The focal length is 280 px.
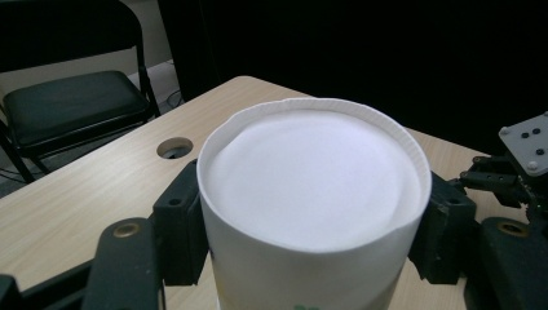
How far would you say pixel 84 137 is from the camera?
867mm

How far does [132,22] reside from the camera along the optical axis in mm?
799

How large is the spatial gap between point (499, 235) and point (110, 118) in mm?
1021

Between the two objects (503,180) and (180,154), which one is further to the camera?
(180,154)

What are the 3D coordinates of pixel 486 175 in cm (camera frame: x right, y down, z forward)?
(21.5, 2.0, 28.2)

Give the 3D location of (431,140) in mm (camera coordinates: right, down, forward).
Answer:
(238, -23, 423)

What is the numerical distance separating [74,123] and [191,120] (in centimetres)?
61.9

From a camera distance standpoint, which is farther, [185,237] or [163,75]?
[163,75]

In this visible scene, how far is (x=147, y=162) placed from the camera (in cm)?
37.1

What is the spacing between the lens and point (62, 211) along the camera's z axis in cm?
30.5

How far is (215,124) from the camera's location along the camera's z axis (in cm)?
44.3

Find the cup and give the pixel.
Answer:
(313, 180)

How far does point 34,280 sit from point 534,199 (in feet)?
1.434

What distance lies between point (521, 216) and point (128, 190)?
456 mm

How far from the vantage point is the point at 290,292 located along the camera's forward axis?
64 millimetres

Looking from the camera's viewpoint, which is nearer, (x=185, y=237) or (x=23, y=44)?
(x=185, y=237)

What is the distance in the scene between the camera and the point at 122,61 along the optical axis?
1413mm

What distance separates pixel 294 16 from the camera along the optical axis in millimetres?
945
